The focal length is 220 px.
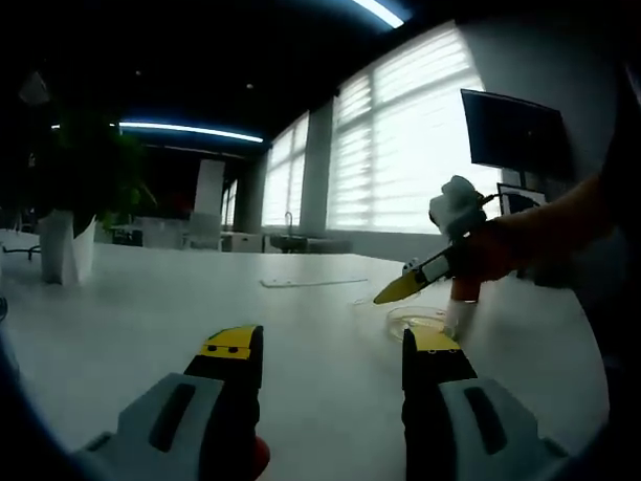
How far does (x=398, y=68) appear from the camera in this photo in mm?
1585

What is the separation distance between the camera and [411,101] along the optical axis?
59.30 inches

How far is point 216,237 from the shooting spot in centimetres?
259.5

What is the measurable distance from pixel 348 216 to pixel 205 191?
4.146m

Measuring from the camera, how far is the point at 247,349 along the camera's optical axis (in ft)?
0.290

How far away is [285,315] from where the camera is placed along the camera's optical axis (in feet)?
1.056

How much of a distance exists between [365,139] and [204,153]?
4363mm

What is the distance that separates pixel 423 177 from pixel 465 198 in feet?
4.541

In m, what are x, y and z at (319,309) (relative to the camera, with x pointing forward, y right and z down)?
(0.363, -0.001, 0.116)

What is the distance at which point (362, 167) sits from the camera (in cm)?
199.0

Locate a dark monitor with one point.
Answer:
(512,133)

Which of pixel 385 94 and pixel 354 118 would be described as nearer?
pixel 385 94

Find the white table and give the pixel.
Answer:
[141, 339]

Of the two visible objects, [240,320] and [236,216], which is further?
[236,216]

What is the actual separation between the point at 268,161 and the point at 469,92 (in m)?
4.210

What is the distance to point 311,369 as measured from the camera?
0.184m

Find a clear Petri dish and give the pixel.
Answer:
(413,320)

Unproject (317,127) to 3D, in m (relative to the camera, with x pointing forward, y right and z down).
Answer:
(2.724, -0.043, -1.517)

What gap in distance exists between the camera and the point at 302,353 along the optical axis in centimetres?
21.3

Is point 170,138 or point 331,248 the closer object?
point 331,248
